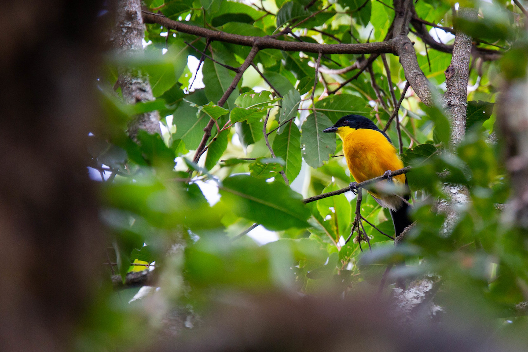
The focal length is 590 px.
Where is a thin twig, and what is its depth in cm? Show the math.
Location: (224, 100)
Edge pixels: (192, 160), (255, 45)
Apparent size = sqrt((255 - 192)**2 + (160 - 45)**2) = 131 px
Real size ~ 19.2 cm
Distance from the camera = focal length * real size / apparent size = 590 * 19.2 / 131 = 86.5 cm
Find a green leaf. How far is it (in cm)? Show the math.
Location: (264, 202)
Edge pixels: (221, 186), (306, 218)
Apparent size = sqrt((306 - 221)**2 + (218 - 186)**2) = 91 px
Real size ~ 7.5 cm
Distance from the camera = focal length * real size / apparent size = 590 * 7.5 / 91 = 48.6 cm
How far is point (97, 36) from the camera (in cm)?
42.4
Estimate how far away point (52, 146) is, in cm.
41.4
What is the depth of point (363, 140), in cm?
119.4
